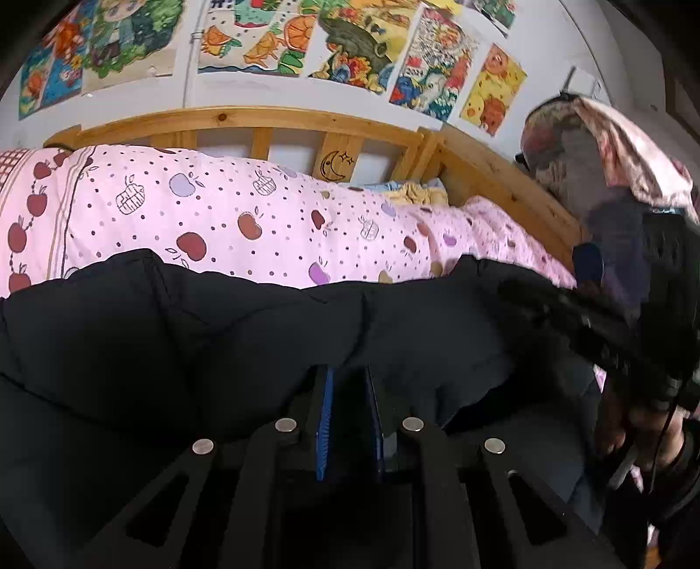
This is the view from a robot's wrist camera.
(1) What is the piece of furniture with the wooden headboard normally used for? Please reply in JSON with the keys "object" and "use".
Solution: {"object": "bed", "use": "sleeping and resting"}
(2) Any idea how far the pink apple-print quilt located at (219, 210) is from the point located at (175, 342), in mm? Reply in plain English.
Solution: The distance is about 104 mm.
(3) What is the distance between the camera and the pink apple-print quilt located at (219, 210), in mm? Reply in plain English.
Solution: I'd say 165 mm.
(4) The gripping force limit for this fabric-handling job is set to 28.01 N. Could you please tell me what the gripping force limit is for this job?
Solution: The gripping force limit is 28.01 N.
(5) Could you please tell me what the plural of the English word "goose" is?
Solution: The plural of "goose" is "geese".
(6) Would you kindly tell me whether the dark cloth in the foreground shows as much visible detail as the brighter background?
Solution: No, the dark cloth shows much less detail than the brighter background.
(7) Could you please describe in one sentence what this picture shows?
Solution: A black gripper is held over a large piece of dark fabric on a wooden-framed bed with pink patterned bedding, with colourful drawings on the wall behind and another dark device held in a hand at the right.
(8) For pixel (366, 82) and the point located at (175, 342), whose distance to the camera is larger? Reply in plain English.
Solution: Pixel (366, 82) sits farther back.
